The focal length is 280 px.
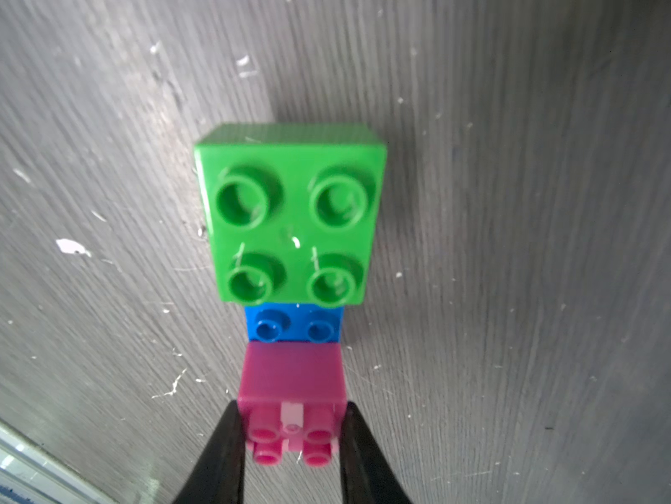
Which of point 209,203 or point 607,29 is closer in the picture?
point 209,203

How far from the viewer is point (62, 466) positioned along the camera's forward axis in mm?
168

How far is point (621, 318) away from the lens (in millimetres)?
126

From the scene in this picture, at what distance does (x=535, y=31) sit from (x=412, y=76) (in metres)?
0.028

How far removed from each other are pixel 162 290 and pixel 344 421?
79mm

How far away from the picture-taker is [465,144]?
0.085 meters

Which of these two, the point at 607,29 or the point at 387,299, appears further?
the point at 387,299

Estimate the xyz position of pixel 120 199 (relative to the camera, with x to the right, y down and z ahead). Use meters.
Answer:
(-0.069, -0.016, 0.083)

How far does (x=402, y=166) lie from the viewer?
3.41 inches

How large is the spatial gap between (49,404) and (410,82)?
21.8 cm

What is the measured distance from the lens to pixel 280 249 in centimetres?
6.2

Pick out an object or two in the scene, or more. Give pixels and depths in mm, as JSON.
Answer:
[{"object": "green brick", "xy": [290, 213], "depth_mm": 59}]

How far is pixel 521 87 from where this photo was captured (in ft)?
0.259

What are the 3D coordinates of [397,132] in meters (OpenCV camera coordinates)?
(0.017, -0.031, 0.081)

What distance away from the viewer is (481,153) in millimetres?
87

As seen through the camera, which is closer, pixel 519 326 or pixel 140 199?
pixel 140 199

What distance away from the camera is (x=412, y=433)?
0.540 ft

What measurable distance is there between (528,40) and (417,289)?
7.2cm
